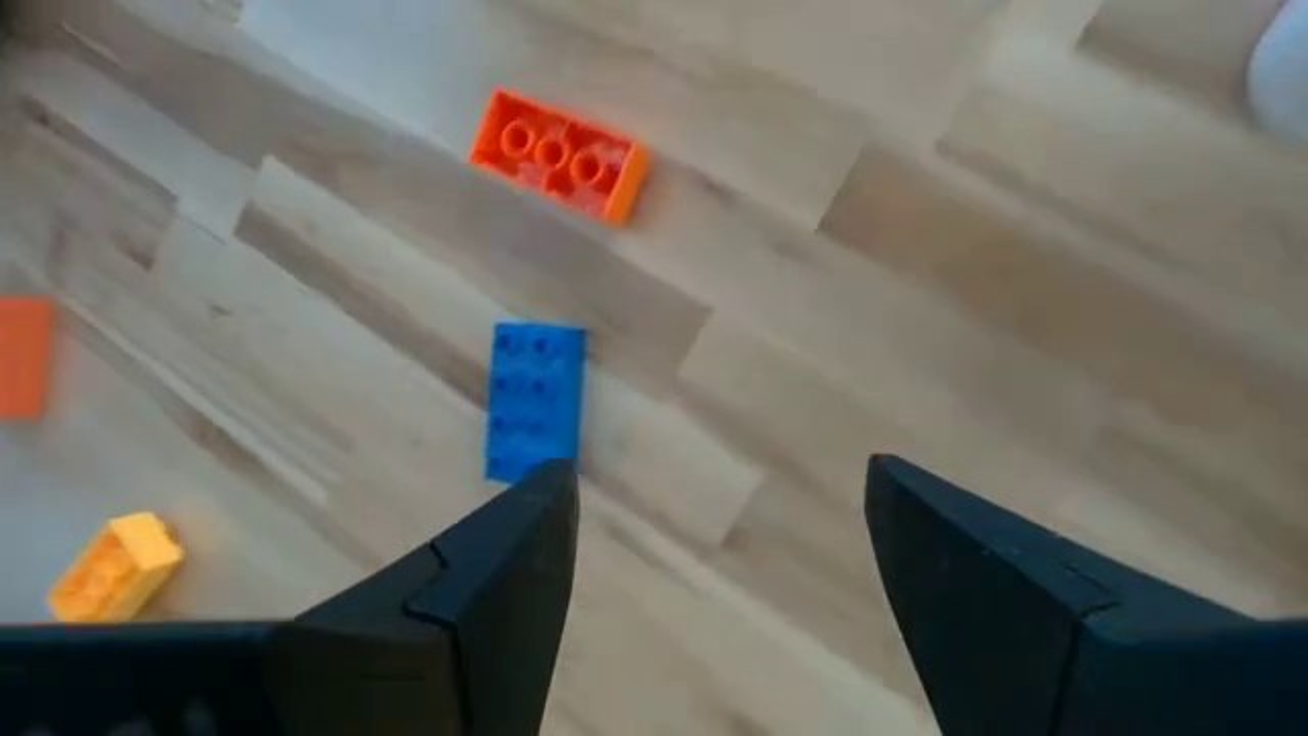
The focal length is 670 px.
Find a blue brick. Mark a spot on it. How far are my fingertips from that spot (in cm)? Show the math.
Where the fingertips would meet: at (728, 484), depth ≈ 10.9 cm
Blue brick: at (538, 360), depth ≈ 25.8 cm
Forward = object depth - fingertip depth = 25.8 - 10.9 = 14.9 cm
Right of the fingertips ≈ -5.9 cm
Down from the fingertips ≈ -2.2 cm
Distance = √(forward² + right² + down²) = √(14.9² + (-5.9)² + (-2.2)²) = 16.2 cm
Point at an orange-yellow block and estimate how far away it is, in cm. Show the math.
Pixel: (119, 571)
Edges: (87, 551), (147, 601)
Size in the image = √((147 - 87)² + (601 - 551)²) = 78 px
Physical size ≈ 3.7 cm
Distance from the camera = focal length · physical size / size in the image = 670 · 3.7 / 78 = 31.8 cm
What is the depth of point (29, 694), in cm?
3.7
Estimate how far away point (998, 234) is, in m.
0.23
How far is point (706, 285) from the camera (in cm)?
26.0
